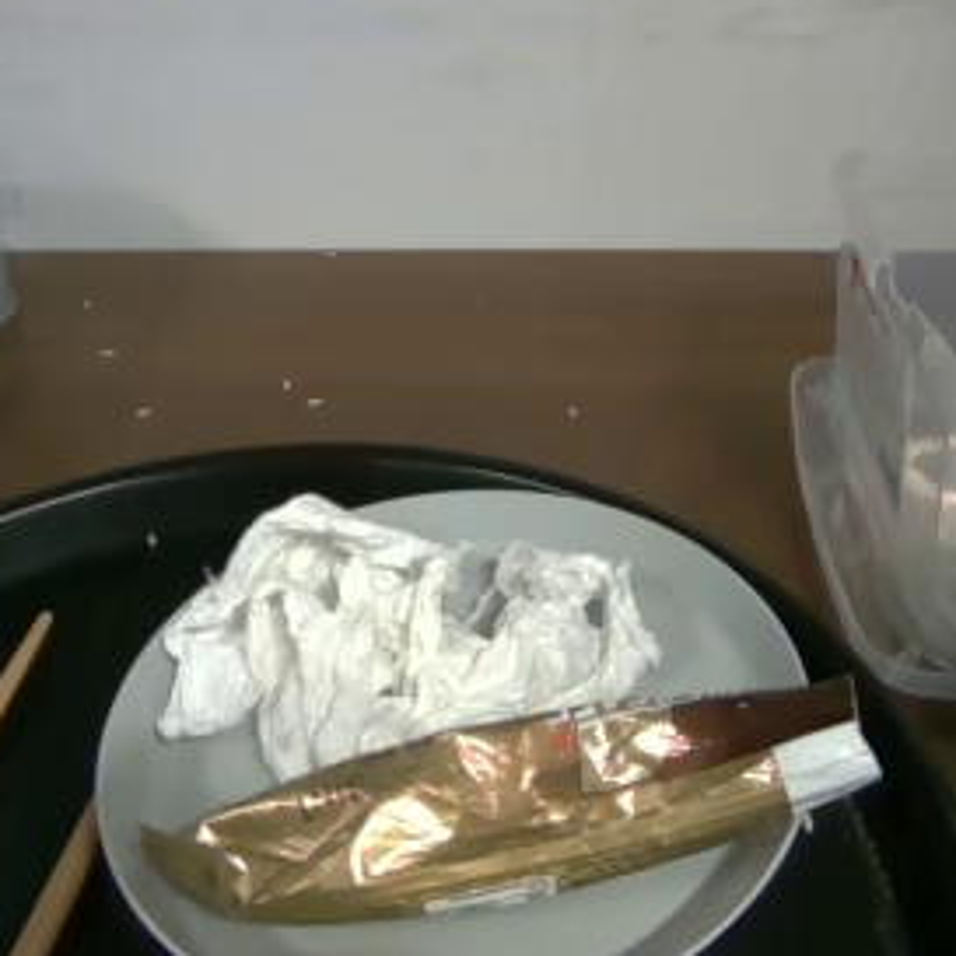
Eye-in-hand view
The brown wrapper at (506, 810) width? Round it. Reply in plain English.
The brown wrapper at (506, 810) measures 4 cm across.
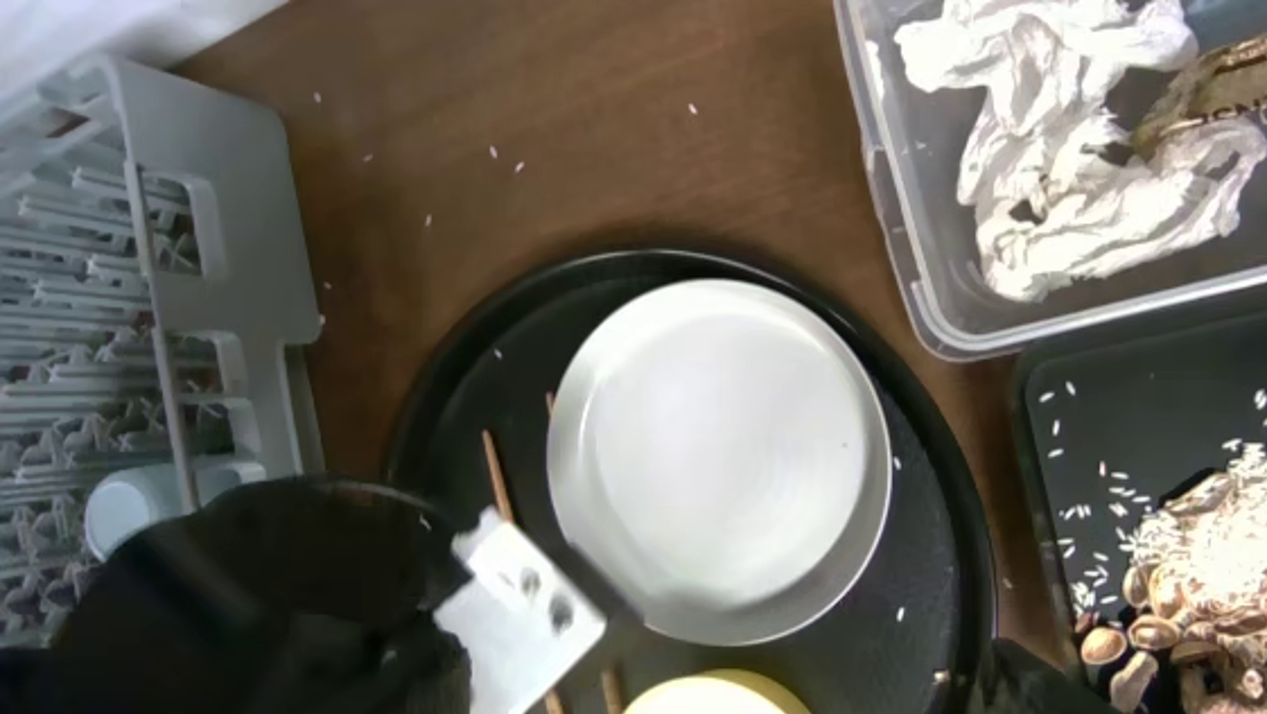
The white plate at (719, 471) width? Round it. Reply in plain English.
The white plate at (719, 471) measures 19 cm across.
